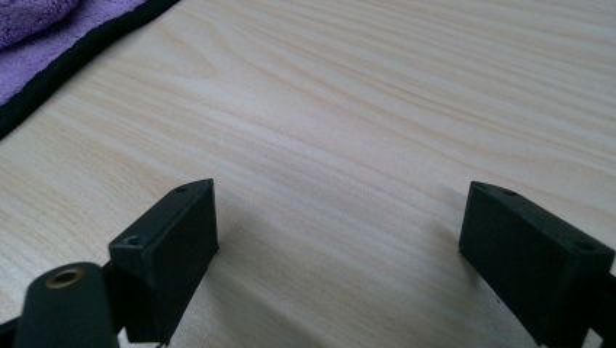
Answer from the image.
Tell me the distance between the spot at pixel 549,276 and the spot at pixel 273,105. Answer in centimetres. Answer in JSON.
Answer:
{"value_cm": 10.5}
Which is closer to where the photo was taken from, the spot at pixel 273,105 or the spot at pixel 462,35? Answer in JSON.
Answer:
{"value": "spot at pixel 273,105"}
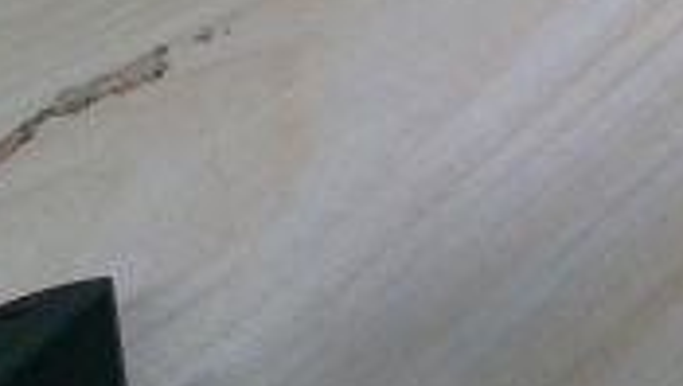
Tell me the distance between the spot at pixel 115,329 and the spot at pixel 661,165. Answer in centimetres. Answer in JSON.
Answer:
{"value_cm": 7.2}
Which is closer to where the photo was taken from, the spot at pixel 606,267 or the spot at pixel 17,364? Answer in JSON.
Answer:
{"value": "spot at pixel 17,364"}
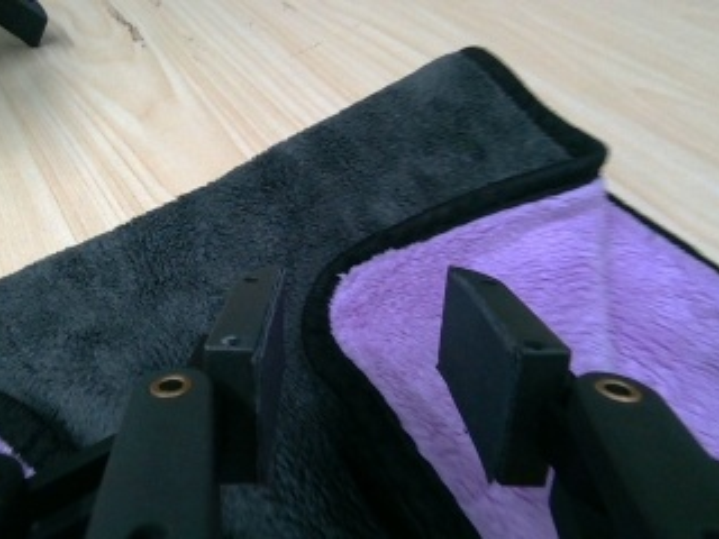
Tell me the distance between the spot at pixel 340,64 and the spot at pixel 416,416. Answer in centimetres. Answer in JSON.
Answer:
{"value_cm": 18.0}
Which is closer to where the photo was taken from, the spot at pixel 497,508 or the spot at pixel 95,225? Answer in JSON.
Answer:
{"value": "spot at pixel 497,508"}
